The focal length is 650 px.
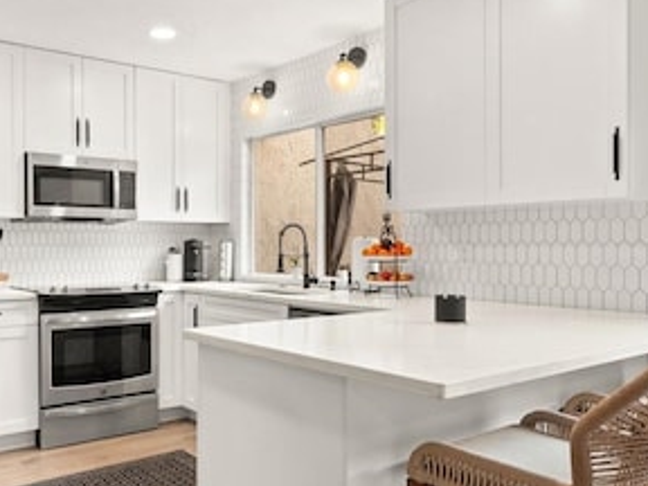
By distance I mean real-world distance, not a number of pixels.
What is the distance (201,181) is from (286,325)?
2845 millimetres

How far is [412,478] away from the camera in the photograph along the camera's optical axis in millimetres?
1601

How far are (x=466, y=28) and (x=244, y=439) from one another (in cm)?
205

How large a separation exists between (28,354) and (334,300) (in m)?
1.79

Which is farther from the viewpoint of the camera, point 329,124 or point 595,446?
point 329,124

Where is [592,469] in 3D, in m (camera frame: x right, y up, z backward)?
(0.50, -0.44, -1.36)

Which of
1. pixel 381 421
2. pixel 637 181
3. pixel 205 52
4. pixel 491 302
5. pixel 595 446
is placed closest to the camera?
pixel 595 446

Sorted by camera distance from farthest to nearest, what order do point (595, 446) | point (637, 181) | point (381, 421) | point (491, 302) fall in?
point (491, 302)
point (637, 181)
point (381, 421)
point (595, 446)

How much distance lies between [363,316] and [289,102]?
2391 mm

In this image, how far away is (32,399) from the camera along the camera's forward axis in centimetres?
350

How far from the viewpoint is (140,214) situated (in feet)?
14.4

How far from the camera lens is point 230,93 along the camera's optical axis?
16.3 feet

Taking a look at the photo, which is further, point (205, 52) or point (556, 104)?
point (205, 52)

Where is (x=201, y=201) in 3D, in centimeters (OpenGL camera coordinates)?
(-94, 31, -476)

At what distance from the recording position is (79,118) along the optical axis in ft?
13.3

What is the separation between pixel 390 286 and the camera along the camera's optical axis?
148 inches

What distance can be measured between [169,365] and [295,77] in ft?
6.99

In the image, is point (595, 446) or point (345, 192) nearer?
point (595, 446)

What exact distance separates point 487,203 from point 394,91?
29.7 inches

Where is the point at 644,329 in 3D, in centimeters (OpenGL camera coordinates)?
(99, -28, -227)

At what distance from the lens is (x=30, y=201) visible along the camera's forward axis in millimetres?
3782

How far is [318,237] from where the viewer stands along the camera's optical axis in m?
4.43

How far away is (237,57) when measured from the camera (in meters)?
4.31
